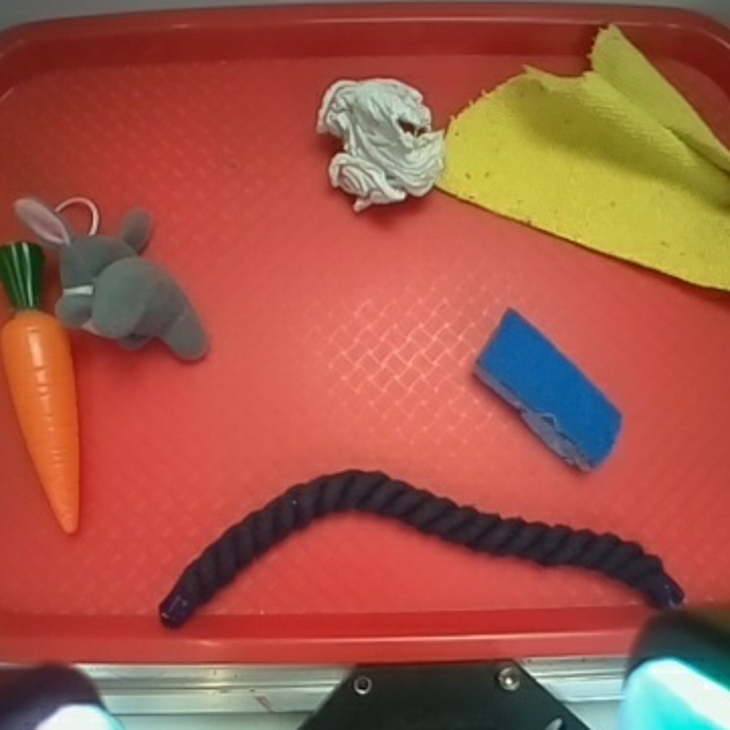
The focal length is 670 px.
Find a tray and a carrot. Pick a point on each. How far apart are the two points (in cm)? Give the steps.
Tray: pixel (371, 611), depth ≈ 28.4 cm
Carrot: pixel (45, 409), depth ≈ 27.1 cm
Difference in the image plane ≈ 15.9 cm
Depth difference = 28.4 - 27.1 = 1.3 cm
Straight-line distance = √(difference in the image plane² + depth difference²) = √(15.9² + 1.3²) = 16.0 cm
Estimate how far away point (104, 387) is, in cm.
29.4
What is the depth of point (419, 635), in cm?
27.1
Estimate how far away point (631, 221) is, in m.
0.309
